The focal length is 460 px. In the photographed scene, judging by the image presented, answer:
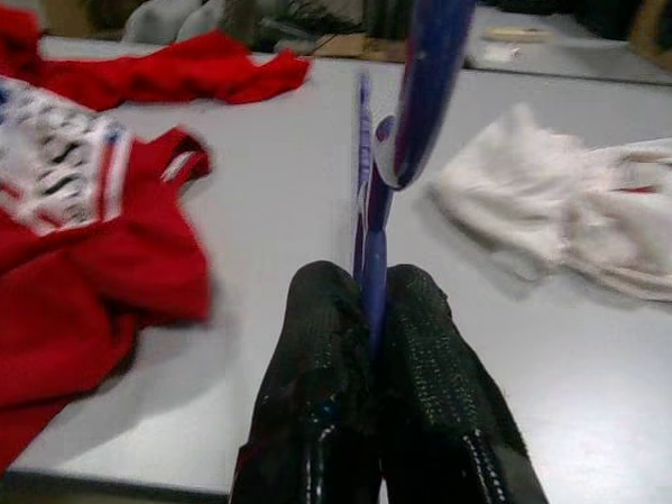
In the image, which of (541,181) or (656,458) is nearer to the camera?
(656,458)

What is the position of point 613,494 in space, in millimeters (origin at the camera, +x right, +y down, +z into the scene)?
(126, 110, 208)

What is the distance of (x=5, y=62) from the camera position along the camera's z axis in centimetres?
47.4

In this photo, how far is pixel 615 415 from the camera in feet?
0.787

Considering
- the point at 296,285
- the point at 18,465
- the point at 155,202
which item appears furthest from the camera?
the point at 155,202

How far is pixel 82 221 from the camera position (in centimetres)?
33.4

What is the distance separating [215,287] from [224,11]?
1.312 meters

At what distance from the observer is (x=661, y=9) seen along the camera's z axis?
82.2 centimetres

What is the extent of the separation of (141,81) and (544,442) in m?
0.540

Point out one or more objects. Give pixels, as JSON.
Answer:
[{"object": "hanger", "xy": [407, 107]}]

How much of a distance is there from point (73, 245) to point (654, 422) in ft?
1.106

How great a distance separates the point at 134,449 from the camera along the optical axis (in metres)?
0.212

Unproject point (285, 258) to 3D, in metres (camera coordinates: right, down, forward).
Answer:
(-0.036, 0.005, 0.327)

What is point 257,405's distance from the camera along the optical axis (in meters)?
0.065

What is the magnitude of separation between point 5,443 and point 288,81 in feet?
1.714

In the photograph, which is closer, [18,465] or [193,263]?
[18,465]

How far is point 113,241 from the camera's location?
0.910ft

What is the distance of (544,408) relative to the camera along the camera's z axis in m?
0.242
